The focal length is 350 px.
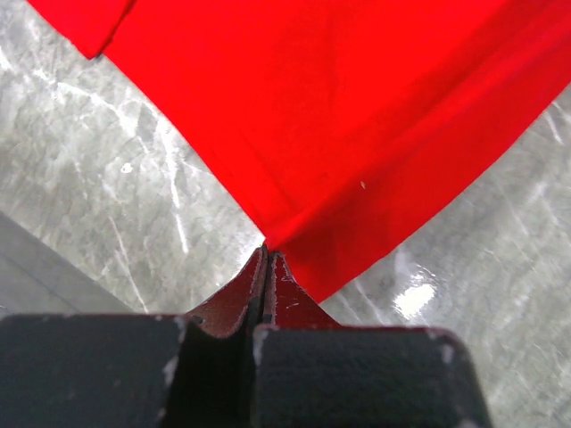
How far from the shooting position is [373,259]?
7.51 inches

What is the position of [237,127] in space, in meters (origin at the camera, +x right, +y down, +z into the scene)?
(-0.027, -0.051, 0.201)

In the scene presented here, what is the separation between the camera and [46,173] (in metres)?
0.233

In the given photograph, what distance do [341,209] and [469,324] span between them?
0.095 m

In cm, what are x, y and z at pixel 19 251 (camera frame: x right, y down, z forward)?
(-18.5, 2.4, 24.0)

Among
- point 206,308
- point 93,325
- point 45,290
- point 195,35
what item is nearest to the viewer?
point 93,325

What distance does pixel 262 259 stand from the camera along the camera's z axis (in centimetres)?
12.8

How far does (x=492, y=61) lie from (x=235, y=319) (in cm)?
17.2

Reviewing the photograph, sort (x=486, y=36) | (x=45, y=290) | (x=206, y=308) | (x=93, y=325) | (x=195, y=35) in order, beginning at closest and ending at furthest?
(x=93, y=325) < (x=206, y=308) < (x=486, y=36) < (x=195, y=35) < (x=45, y=290)

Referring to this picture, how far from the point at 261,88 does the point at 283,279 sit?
0.128m

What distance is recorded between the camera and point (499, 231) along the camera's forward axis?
18.2cm

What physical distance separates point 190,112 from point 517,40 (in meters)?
0.174

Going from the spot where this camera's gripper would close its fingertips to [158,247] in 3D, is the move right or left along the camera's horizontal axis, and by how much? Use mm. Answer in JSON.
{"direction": "left", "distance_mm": 74}

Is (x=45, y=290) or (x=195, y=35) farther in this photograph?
(x=45, y=290)

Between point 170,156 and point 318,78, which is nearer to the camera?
point 318,78

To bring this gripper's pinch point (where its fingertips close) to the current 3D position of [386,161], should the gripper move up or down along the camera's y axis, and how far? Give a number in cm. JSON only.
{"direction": "up", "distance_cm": 4.6}

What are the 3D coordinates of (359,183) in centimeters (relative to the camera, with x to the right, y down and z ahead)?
(4.0, -1.7, 18.4)

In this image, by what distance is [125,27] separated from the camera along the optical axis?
0.210 meters

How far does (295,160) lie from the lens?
0.633ft

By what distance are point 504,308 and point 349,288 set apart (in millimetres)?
82

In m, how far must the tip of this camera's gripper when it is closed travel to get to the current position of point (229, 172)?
0.075

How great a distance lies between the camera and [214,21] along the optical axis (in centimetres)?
19.9

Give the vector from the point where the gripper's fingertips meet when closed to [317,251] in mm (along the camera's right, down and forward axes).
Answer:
(24, 2, 39)

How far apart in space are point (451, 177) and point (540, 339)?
0.323ft

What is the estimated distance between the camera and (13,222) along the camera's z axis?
0.240 metres

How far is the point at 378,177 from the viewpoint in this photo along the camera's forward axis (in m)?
0.182
